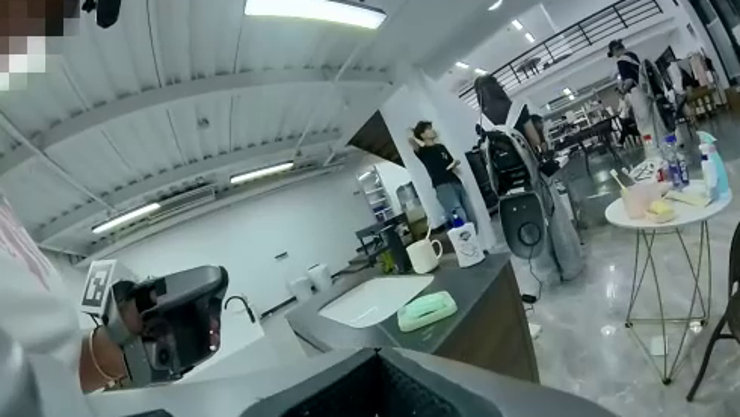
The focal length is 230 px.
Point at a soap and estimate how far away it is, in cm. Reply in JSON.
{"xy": [428, 308], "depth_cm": 46.1}
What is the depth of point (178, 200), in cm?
330.4
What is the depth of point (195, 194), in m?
3.477
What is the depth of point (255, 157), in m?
3.468
